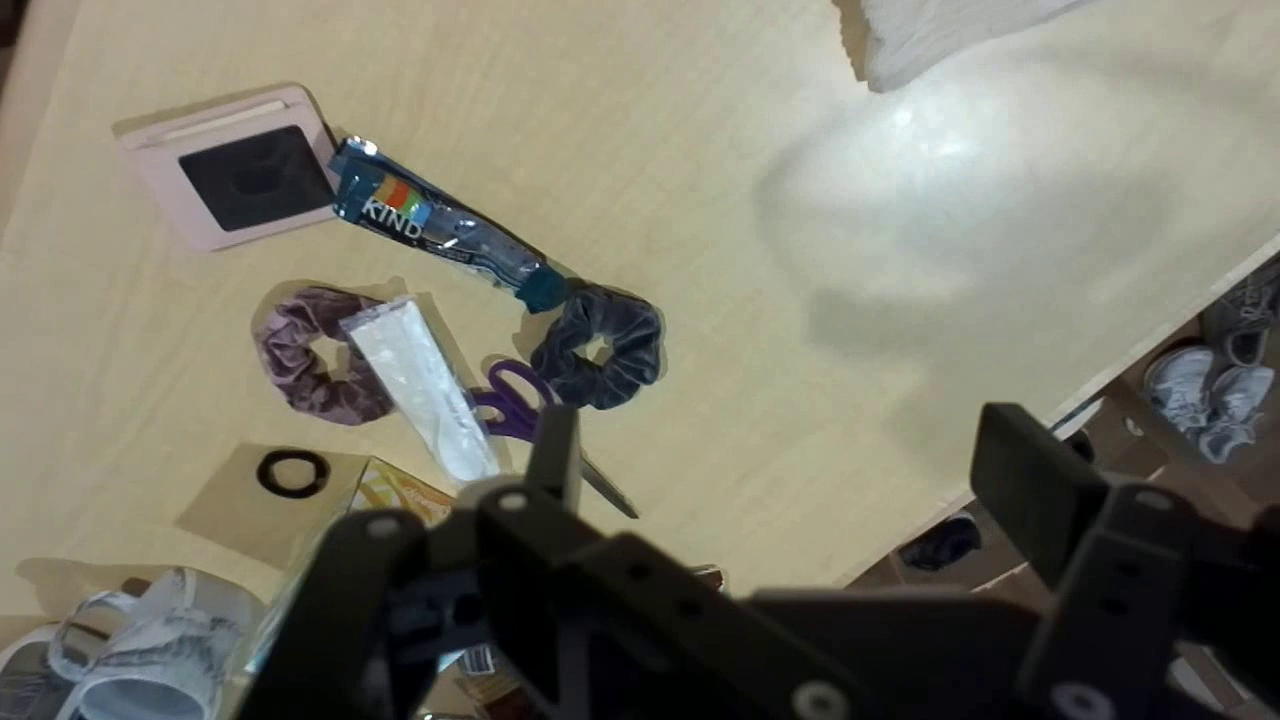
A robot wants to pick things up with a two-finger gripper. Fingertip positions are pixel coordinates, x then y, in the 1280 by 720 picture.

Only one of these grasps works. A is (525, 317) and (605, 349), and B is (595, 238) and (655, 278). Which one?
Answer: A

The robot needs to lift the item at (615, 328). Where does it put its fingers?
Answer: [[534, 320], [594, 353]]

